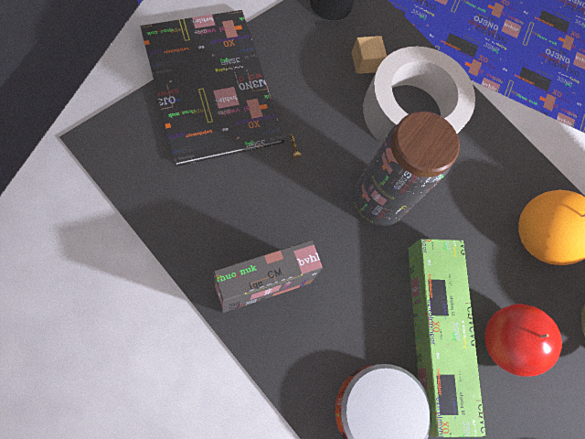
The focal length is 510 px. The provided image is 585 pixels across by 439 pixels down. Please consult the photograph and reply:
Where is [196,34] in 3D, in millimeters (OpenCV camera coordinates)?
(-112, -214, 589)

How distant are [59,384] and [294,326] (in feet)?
0.73

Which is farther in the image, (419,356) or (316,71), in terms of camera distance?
(316,71)

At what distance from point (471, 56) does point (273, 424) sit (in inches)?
53.73

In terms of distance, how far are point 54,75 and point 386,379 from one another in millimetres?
572

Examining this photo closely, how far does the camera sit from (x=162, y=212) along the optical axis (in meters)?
0.53

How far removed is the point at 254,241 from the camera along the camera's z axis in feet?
1.73

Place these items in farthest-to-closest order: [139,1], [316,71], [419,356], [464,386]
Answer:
[139,1] → [316,71] → [419,356] → [464,386]

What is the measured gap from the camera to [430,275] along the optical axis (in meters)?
0.50

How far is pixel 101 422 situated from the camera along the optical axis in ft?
1.51

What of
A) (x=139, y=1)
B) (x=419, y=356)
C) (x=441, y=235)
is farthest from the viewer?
(x=139, y=1)

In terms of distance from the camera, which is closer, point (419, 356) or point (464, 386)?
point (464, 386)

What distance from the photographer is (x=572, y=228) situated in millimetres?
501

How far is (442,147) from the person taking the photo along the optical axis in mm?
422

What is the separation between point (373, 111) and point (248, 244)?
0.20m

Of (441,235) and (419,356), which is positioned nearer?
(419,356)

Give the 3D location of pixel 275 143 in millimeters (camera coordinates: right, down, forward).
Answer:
(-19, -85, 567)

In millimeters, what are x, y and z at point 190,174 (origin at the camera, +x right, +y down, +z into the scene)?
(-109, -48, 543)

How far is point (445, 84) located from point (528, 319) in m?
0.27

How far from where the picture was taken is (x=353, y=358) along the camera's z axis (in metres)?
0.50

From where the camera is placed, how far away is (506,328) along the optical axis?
47.9 centimetres

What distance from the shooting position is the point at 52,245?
1.654 feet

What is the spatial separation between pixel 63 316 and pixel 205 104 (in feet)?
0.86
